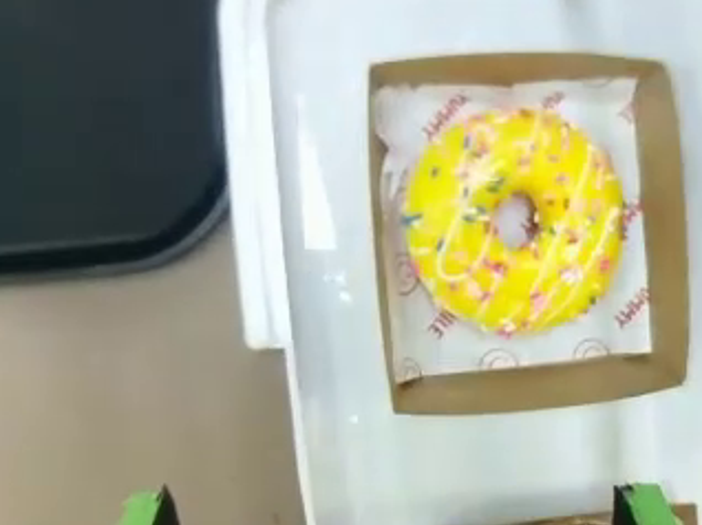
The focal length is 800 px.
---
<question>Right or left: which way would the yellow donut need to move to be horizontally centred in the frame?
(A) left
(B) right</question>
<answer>A</answer>
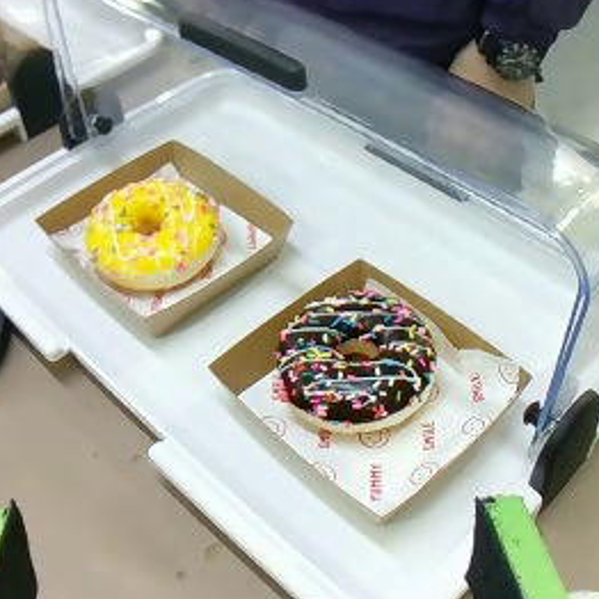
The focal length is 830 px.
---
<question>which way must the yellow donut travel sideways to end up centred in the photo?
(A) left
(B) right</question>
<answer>B</answer>
